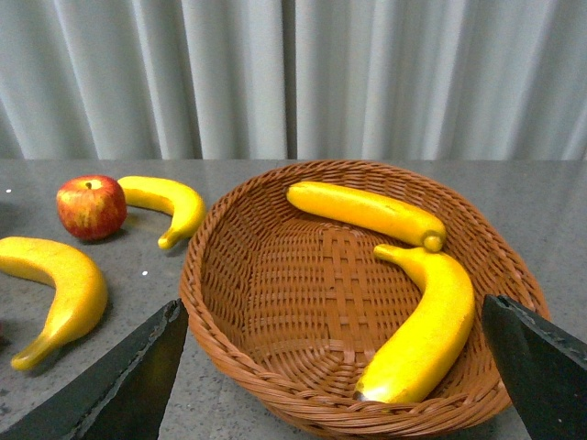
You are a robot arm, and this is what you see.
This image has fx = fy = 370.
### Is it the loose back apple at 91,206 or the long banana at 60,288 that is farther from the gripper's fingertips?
The loose back apple

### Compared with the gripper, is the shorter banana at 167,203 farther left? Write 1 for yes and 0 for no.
1

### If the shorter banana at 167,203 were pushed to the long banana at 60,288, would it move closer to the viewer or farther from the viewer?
Closer

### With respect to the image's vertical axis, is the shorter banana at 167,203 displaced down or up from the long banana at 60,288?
Up

